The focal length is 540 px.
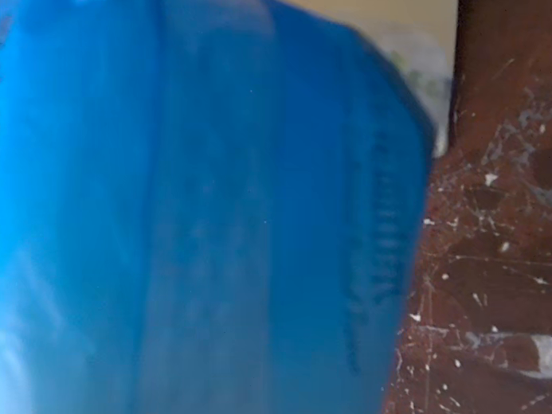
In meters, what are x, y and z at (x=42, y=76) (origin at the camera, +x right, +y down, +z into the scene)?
(-0.024, -0.012, 0.050)

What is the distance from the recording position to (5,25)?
0.169 ft

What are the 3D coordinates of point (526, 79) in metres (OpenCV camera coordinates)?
(0.090, -0.048, 0.240)

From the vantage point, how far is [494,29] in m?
0.249

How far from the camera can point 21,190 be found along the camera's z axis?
1.98 inches

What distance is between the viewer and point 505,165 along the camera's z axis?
0.795ft

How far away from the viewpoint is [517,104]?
24.1cm

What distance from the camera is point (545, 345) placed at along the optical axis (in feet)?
0.753

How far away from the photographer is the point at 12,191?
5.0cm

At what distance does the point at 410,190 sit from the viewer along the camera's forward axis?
0.074m

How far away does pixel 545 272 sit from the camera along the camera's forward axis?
23.1 centimetres
